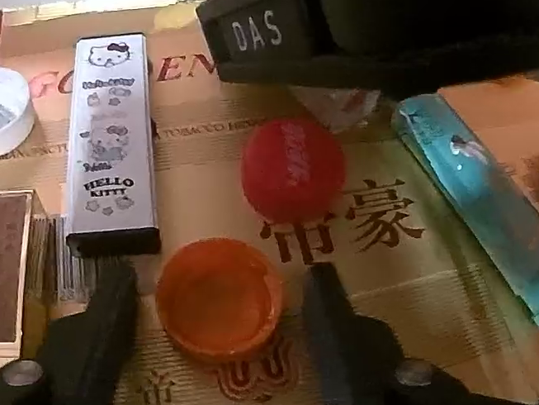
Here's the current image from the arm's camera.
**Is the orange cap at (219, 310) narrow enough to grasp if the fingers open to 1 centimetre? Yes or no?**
no

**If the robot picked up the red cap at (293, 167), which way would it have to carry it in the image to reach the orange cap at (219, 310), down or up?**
down

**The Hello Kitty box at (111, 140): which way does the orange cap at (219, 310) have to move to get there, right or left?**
left

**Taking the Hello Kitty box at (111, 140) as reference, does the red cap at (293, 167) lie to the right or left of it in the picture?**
right

